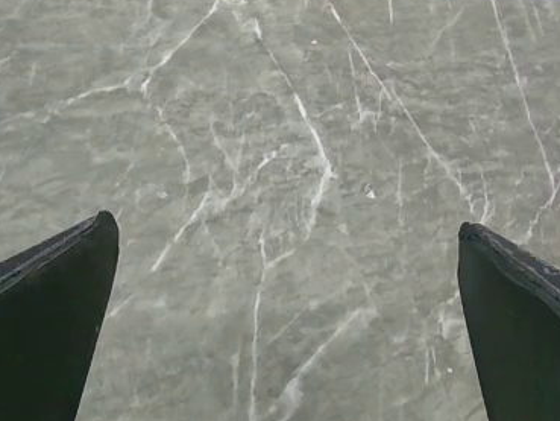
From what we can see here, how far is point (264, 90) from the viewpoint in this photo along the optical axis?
562 millimetres

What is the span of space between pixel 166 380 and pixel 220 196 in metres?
0.152

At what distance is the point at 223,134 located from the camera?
522mm

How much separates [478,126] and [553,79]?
0.152 metres

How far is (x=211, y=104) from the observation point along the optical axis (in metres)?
0.538

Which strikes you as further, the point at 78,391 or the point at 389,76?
the point at 389,76

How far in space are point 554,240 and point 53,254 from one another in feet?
1.666

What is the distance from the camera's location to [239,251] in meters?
0.462

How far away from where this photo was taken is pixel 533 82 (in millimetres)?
656

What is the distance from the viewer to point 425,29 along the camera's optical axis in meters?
0.669

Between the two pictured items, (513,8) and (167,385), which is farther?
(513,8)

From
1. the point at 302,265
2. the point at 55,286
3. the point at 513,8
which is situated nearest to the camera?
the point at 55,286

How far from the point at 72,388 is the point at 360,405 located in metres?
0.317

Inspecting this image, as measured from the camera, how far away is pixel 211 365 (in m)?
0.410

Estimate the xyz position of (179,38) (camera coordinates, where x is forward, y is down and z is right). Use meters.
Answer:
(0.576, -0.168, -0.098)

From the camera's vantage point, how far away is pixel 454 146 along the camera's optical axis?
0.573 m

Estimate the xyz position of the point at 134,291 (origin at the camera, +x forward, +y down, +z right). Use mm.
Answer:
(427, 56, -102)

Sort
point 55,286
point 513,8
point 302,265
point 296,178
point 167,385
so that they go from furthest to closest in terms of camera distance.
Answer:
point 513,8 → point 296,178 → point 302,265 → point 167,385 → point 55,286

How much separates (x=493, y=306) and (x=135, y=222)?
1.212 feet

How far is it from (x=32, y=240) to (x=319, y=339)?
8.52 inches

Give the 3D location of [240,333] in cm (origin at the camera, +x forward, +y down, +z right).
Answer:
(42.6, 8.5, -2.7)

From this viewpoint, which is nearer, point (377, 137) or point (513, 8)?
point (377, 137)

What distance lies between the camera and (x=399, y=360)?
43.8 centimetres
